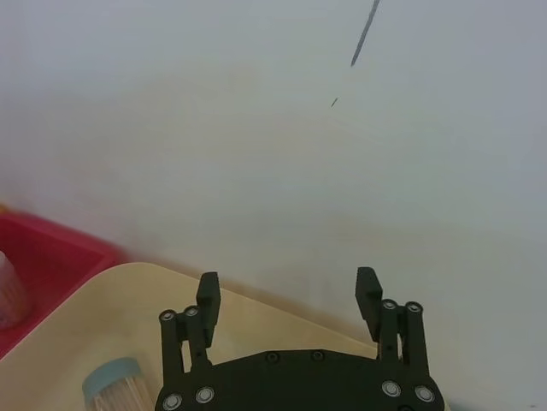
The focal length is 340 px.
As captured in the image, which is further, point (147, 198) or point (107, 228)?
point (107, 228)

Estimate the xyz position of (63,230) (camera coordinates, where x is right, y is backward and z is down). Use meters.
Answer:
(-0.252, -0.397, 0.030)

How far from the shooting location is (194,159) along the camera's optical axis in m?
0.28

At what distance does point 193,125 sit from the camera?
10.06 inches

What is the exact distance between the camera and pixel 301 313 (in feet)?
1.12

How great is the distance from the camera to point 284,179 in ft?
0.84

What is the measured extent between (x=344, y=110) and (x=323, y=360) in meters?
0.15

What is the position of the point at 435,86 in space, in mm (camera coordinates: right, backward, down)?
(89, -184, -66)

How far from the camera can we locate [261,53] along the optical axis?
207 mm

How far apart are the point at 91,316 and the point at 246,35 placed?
31.0cm

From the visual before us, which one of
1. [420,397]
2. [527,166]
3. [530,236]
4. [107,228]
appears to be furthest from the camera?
[107,228]

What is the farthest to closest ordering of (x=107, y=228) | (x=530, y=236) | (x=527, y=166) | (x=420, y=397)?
(x=107, y=228) → (x=530, y=236) → (x=527, y=166) → (x=420, y=397)

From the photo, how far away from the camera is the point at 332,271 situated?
29.4 cm

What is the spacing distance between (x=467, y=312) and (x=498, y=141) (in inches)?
5.83

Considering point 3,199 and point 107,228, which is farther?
point 3,199

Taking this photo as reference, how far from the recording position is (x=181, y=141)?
0.27 meters

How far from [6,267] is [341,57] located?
1.227ft

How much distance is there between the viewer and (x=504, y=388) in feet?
0.99

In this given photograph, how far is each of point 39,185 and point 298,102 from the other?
332 millimetres

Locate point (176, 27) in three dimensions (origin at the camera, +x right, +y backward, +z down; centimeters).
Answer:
(-6.4, -21.6, -11.5)

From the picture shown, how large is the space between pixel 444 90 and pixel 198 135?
0.17 m

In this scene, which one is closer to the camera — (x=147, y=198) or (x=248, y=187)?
(x=248, y=187)

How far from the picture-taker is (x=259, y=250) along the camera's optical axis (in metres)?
0.31
